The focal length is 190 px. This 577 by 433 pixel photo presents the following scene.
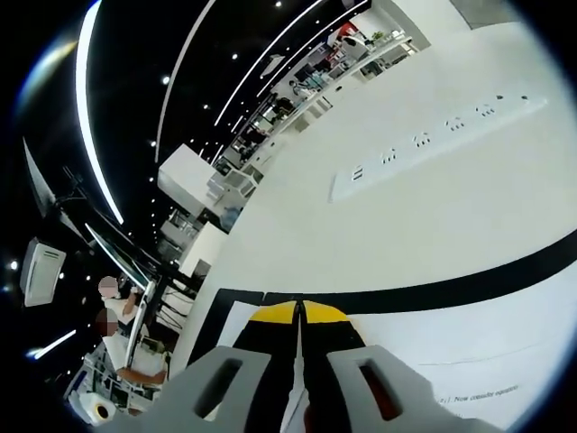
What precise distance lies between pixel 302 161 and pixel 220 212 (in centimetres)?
400.2

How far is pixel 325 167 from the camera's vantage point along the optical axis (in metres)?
0.281

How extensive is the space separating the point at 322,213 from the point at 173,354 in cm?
47.9

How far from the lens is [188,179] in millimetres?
3853

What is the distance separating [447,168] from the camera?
0.101 metres

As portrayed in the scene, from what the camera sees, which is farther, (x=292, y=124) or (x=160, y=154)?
(x=160, y=154)

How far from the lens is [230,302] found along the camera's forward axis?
0.239m

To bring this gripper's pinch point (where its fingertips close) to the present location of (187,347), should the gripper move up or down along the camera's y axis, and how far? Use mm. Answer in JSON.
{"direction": "down", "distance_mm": 185}

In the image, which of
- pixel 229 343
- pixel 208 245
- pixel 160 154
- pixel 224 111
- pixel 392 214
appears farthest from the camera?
pixel 224 111

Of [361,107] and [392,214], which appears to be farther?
[361,107]

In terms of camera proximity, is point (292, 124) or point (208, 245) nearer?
point (208, 245)

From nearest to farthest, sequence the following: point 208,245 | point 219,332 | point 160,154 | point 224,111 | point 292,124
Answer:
1. point 219,332
2. point 208,245
3. point 292,124
4. point 160,154
5. point 224,111

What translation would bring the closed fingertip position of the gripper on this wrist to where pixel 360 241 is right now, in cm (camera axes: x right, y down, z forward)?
(4.3, -4.7, 1.0)

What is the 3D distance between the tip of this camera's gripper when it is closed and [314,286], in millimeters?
22

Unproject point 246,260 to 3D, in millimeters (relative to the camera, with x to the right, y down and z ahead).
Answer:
(-79, 64, 295)

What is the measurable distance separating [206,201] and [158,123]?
2.083 m

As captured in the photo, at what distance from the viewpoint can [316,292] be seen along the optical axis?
135 millimetres

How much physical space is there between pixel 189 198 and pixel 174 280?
403.1 cm

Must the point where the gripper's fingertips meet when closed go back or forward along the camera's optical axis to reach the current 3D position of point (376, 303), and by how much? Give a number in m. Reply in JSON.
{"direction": "back", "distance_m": 0.034}

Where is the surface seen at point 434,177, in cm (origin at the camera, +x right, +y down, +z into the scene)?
(10.0, -3.1, 10.9)

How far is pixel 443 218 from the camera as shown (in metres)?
0.088

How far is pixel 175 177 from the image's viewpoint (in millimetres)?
3689

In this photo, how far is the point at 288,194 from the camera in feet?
1.108

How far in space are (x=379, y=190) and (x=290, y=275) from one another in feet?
0.366

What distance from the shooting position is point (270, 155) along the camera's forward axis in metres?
2.485

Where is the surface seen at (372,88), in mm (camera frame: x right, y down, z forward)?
(206, -354, 392)

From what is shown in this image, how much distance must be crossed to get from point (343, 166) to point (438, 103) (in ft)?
0.514
